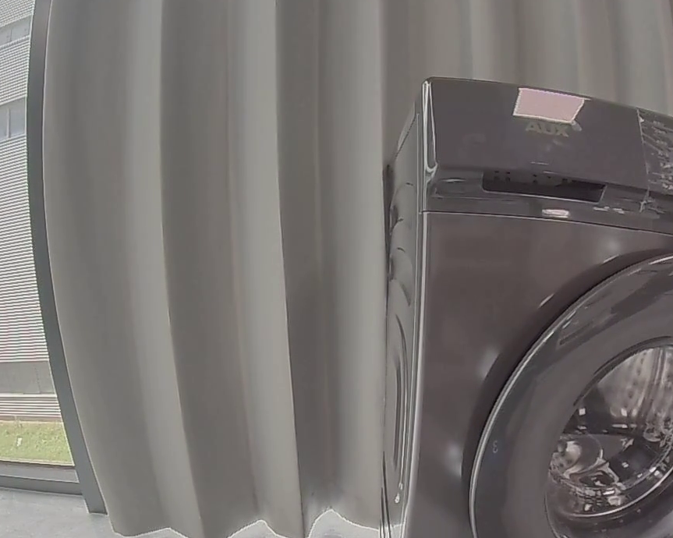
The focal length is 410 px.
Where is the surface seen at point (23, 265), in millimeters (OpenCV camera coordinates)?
(-873, -56, 983)

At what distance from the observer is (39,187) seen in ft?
2.652

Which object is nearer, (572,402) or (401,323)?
(572,402)

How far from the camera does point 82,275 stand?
29.73 inches

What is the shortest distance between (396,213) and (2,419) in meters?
1.474

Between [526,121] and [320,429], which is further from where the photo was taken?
[320,429]

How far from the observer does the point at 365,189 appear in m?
0.757

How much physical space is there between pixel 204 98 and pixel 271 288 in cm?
39.1

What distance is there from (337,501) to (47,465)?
0.991 meters

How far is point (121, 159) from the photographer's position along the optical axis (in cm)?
76.3

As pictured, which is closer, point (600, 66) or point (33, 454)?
point (600, 66)

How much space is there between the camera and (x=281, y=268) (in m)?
0.734

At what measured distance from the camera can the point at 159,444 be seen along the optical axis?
2.607 ft

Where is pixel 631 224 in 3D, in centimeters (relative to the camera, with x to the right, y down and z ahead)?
(28.3, -5.7, 35.0)

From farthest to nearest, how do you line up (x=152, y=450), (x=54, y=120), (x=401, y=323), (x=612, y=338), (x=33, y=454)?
1. (x=33, y=454)
2. (x=152, y=450)
3. (x=54, y=120)
4. (x=401, y=323)
5. (x=612, y=338)

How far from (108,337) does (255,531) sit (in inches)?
22.78

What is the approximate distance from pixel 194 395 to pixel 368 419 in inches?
14.08

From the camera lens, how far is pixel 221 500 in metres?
0.785

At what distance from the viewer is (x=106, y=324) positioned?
77.6cm

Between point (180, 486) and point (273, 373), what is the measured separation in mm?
353

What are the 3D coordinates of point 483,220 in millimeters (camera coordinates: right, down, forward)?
(131, -47, 361)

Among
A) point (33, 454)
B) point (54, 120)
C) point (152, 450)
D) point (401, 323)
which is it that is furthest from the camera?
point (33, 454)

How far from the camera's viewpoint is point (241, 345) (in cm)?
80.2
